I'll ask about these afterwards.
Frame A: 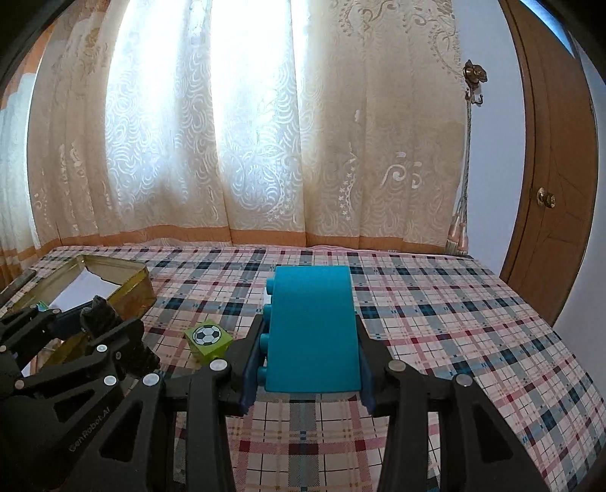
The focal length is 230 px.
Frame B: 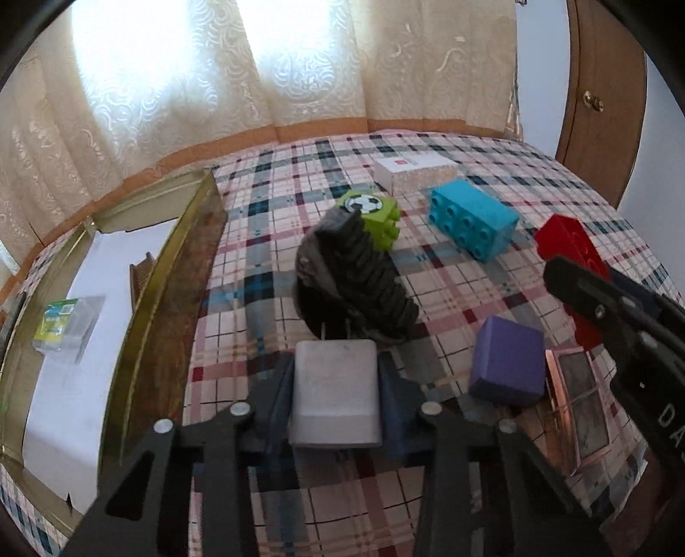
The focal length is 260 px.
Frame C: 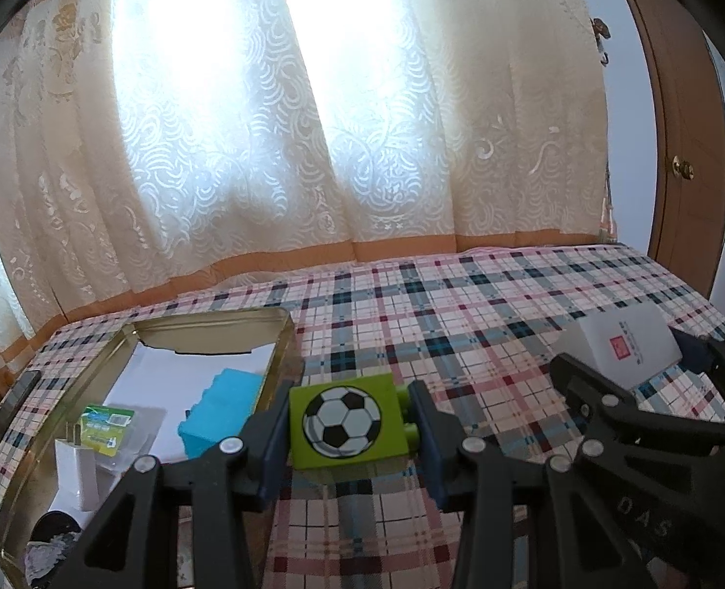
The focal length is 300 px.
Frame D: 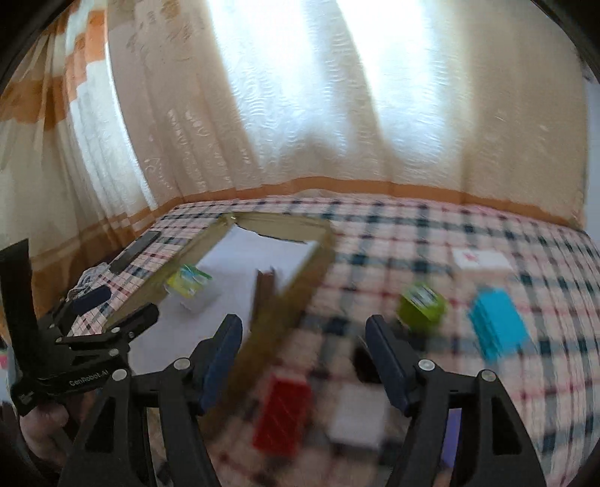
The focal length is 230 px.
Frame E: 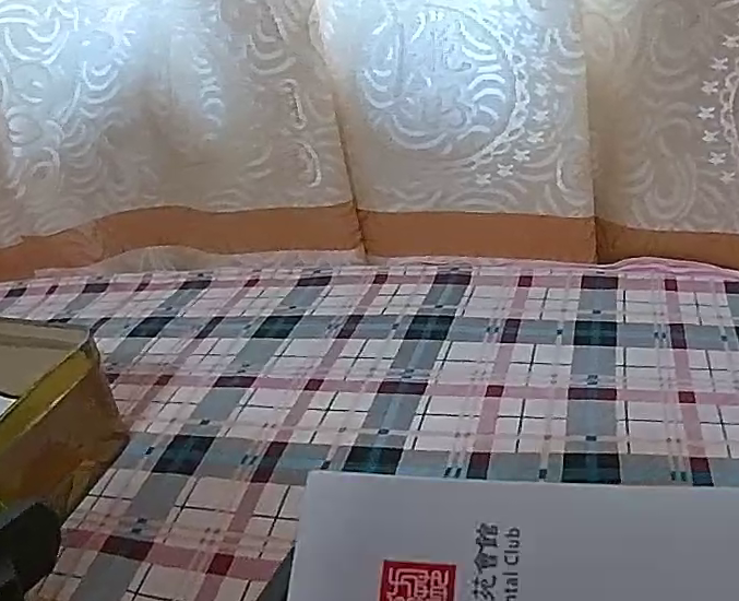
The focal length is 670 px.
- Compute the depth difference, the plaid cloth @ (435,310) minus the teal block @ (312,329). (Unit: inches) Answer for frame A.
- roughly 7.2 in
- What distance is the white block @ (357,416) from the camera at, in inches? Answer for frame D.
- roughly 5.3 in
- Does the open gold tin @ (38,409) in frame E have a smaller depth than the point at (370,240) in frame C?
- yep
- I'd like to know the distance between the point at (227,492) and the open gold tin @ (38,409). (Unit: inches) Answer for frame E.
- roughly 3.2 in
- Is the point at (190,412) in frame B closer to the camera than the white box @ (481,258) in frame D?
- yep
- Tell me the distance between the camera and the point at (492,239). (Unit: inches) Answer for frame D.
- roughly 10.9 in
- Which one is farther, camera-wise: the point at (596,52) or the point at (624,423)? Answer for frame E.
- the point at (596,52)
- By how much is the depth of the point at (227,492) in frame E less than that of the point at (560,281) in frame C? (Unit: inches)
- 3.1 in
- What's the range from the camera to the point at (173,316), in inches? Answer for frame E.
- roughly 15.8 in
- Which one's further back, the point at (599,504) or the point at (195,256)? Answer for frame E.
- the point at (195,256)
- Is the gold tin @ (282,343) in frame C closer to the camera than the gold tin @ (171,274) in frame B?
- nope
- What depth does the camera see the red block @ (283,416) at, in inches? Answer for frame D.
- roughly 5.7 in
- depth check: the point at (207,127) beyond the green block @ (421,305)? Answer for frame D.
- yep
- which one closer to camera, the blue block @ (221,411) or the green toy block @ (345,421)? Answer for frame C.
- the green toy block
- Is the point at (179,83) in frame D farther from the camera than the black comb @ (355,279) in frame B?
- yep
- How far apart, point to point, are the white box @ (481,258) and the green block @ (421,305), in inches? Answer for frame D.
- roughly 4.7 in
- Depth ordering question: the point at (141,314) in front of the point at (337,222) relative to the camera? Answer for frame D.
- yep
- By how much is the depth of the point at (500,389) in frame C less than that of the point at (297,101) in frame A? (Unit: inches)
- 5.0 in
